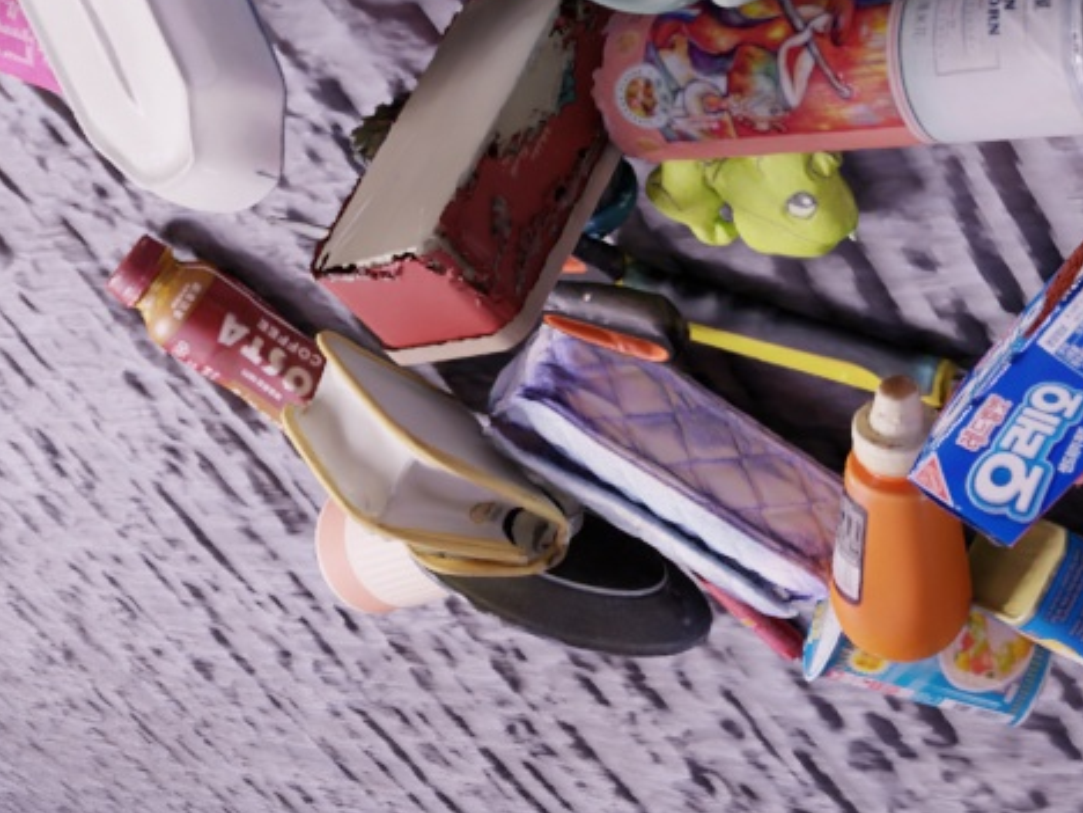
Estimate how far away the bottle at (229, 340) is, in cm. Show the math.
Edges: (120, 260), (316, 392)
True size ~ 13.6 cm
Size in pixels = sqrt((316 - 120)**2 + (392 - 260)**2) = 236 px
Focal length ~ 2120 px
Distance from the camera = focal length * true size / size in pixels = 2120 * 13.6 / 236 = 122.2 cm
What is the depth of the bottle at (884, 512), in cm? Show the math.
Edges: (902, 374), (900, 661)
True size ~ 13.3 cm
Size in pixels = sqrt((902 - 900)**2 + (661 - 374)**2) = 287 px
Distance from the camera = focal length * true size / size in pixels = 2120 * 13.3 / 287 = 98.2 cm
